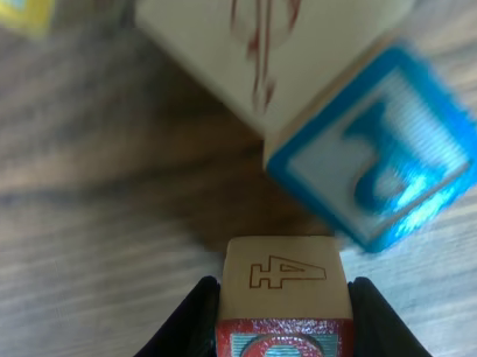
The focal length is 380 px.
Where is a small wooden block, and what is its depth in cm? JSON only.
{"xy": [285, 324], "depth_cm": 7.5}
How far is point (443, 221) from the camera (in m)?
0.105
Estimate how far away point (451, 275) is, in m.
0.113
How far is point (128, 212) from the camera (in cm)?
10.2
